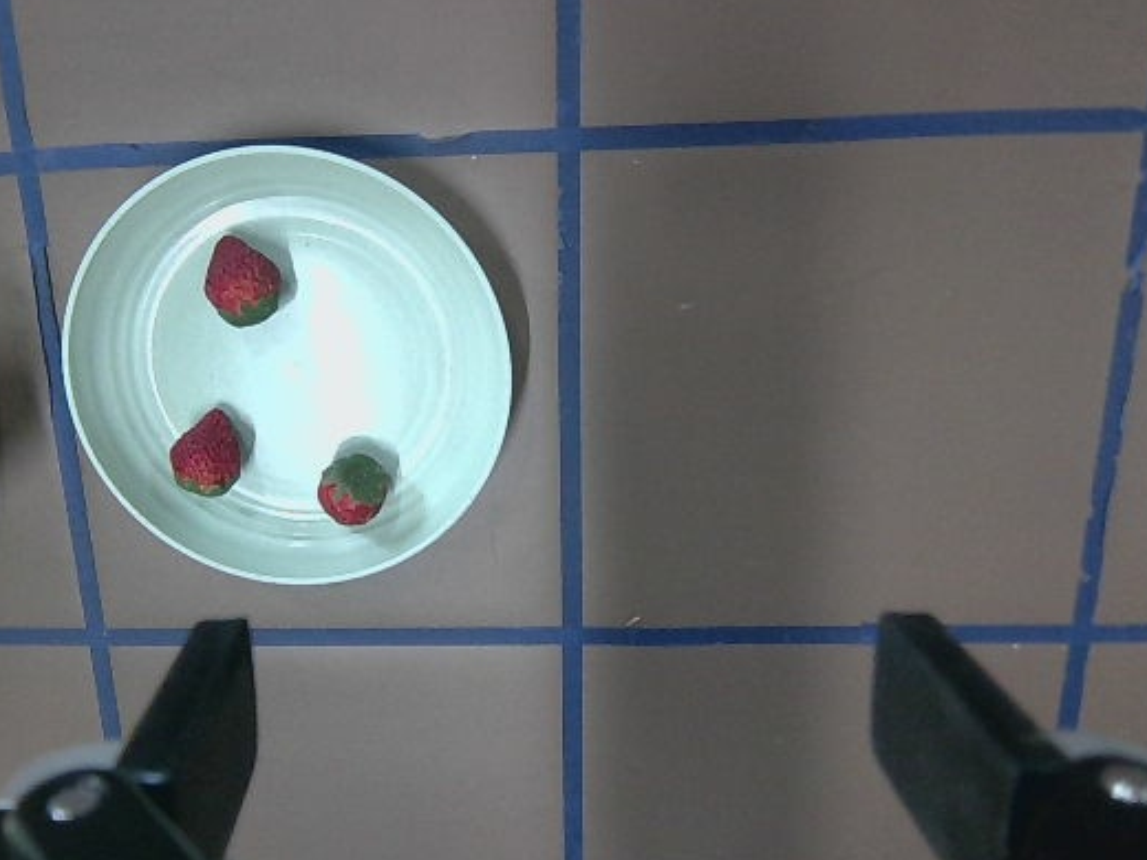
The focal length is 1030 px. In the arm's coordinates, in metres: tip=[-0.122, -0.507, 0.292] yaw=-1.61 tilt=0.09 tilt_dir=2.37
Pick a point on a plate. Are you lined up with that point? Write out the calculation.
Plate: pixel (391, 334)
Where the gripper would land: (569, 286)
Error right in the picture ≈ -0.079 m
Error up in the picture ≈ -0.020 m
Picture right, in the arm's axes = (cos(yaw), sin(yaw)) = (cos(-1.61), sin(-1.61)) = (-0.039, -0.999)
Picture up, in the arm's axes = (-sin(yaw), cos(yaw)) = (0.999, -0.039)
Move = error right * picture right + error up * picture up = -0.079 * (-0.039, -0.999) + (-0.020) * (0.999, -0.039) = (-0.017, 0.080) m
Target = tip + move = (-0.122, -0.507) + (-0.017, 0.080) = (-0.139, -0.427) m
Distance to move = sqrt((-0.017)^2 + 0.080^2) = 0.082 m
Lined up (within 0.02 m)? 0.082 >= 0.02, so no
